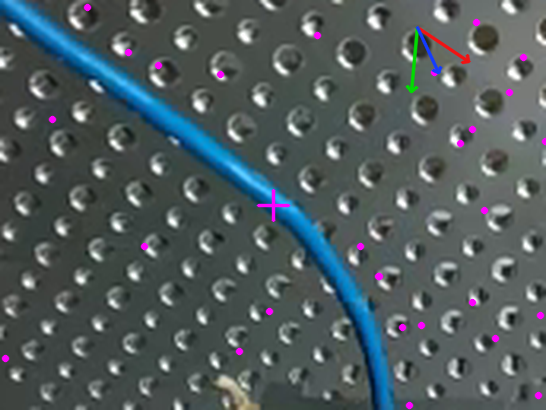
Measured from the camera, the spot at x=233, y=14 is 30.0 cm away.
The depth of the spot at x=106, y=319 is 36.7 cm.
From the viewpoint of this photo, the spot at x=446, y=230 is 31.8 cm away.
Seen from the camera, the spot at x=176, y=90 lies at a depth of 31.5 cm.
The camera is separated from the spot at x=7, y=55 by 32.7 cm.
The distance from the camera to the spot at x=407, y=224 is 31.9 cm.
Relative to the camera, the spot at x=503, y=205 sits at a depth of 30.9 cm.
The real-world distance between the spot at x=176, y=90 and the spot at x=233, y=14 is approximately 3.2 cm.
